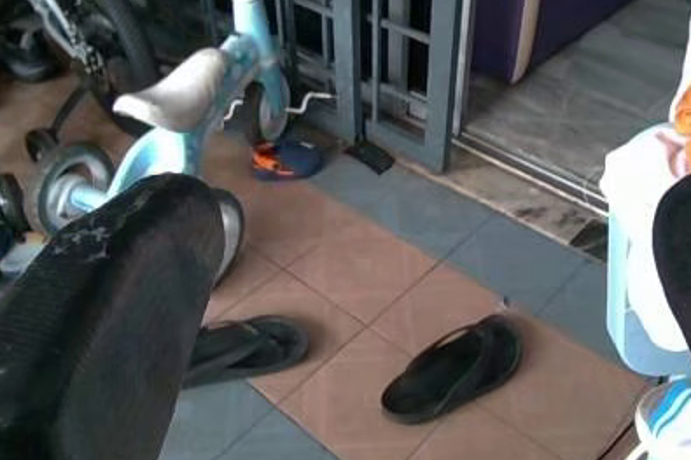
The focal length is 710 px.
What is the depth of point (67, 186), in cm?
116.8
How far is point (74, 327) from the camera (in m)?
0.063
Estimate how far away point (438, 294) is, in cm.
112.6
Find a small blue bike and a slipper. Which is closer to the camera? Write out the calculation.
Small blue bike: at (188, 105), depth: about 113.2 cm
Slipper: at (471, 359), depth: about 98.9 cm
Depths: 98.9 < 113.2
Closer to the camera: slipper
